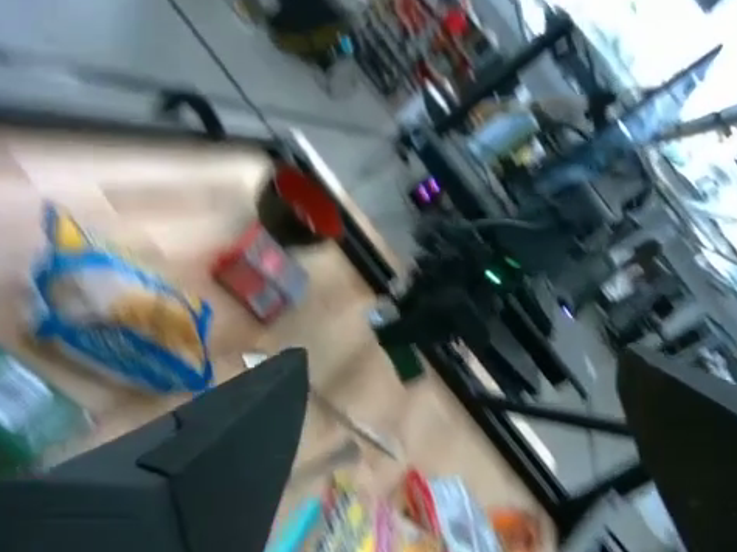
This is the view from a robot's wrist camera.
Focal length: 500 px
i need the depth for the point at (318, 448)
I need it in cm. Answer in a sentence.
The point at (318, 448) appears at a camera distance of 46.2 centimetres.

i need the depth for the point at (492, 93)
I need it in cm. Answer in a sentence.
The point at (492, 93) appears at a camera distance of 120.9 centimetres.

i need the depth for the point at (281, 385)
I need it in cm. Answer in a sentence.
The point at (281, 385) appears at a camera distance of 9.2 centimetres.

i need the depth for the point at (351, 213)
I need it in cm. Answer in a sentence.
The point at (351, 213) appears at a camera distance of 88.2 centimetres.

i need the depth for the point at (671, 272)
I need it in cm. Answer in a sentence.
The point at (671, 272) appears at a camera distance of 445.3 centimetres.

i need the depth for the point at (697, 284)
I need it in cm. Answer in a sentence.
The point at (697, 284) appears at a camera distance of 435.1 centimetres.

